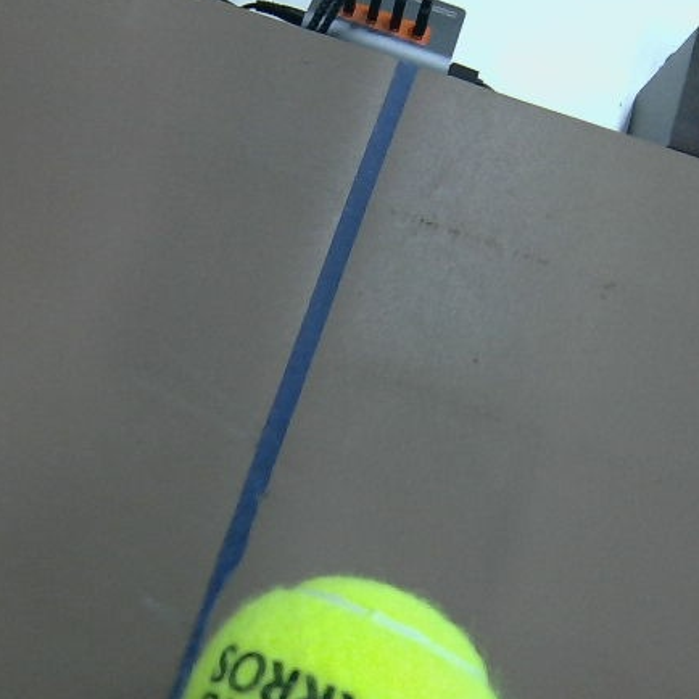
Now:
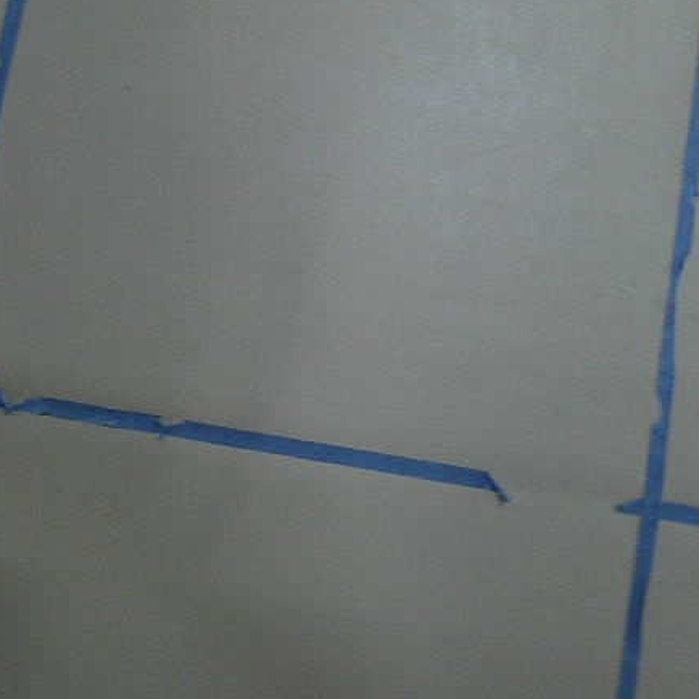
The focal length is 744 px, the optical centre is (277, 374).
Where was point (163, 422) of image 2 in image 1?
out of view
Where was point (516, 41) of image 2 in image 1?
[106, 255]
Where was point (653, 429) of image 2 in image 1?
out of view
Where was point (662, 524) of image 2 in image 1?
out of view
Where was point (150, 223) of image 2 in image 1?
out of view
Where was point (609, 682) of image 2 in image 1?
out of view
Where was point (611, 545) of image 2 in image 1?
out of view
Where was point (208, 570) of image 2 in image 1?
out of view
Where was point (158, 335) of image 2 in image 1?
out of view
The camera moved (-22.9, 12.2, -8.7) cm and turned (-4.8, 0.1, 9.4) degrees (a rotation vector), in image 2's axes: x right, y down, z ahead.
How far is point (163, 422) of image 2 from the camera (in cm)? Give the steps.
Same point in image 1: out of view, so can't triangulate
Depth by eye ≈ 40.4 cm
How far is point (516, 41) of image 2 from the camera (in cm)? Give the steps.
Same point in image 1: (106, 255)
Lens distortion: small
Corrected for the turn = (106, 255) rotated by (4.8, -0.1, -9.4) degrees = (79, 221)
Disparity in x = 79 − 516 = -437 px
Pixels from centre = 79 − 277 = -198 px
Depth = (focal length × move right − pixels from centre × move ahead) ÷ disparity = (744 × (-22.9) − (-198) × (-8.7)) ÷ (-437) = (-17037.6 − 1722.6) ÷ (-437) = -18760.2 ÷ (-437) = 42.9 cm
